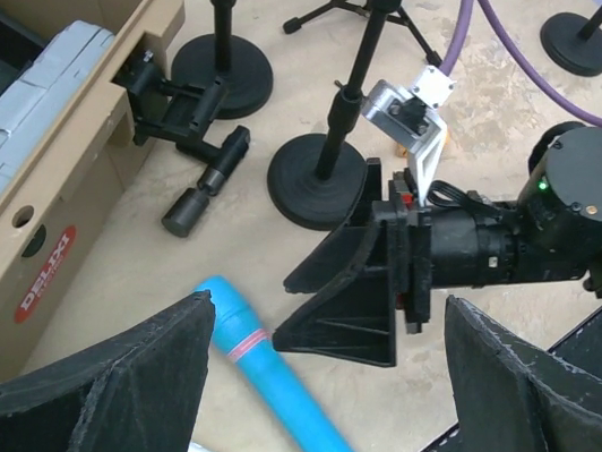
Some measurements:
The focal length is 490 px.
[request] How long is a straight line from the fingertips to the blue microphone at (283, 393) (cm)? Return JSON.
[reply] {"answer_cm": 27.8}
